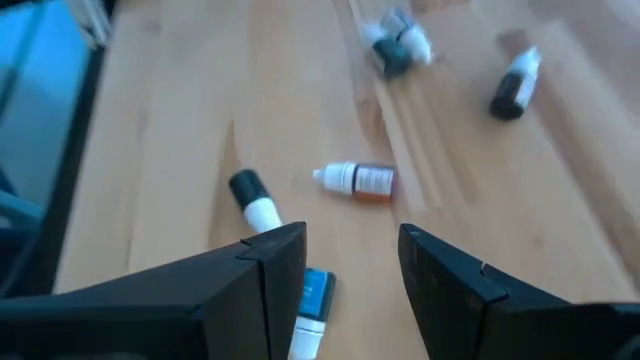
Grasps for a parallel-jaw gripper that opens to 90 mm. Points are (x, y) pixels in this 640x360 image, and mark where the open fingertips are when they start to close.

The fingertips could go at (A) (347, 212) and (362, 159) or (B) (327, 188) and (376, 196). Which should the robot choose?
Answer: A

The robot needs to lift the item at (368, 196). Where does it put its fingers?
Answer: [[347, 215], [359, 157]]

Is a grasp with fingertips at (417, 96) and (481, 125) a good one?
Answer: No

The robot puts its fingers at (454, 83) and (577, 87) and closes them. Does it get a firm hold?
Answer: Yes

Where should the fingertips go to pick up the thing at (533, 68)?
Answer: [[481, 79], [550, 97]]

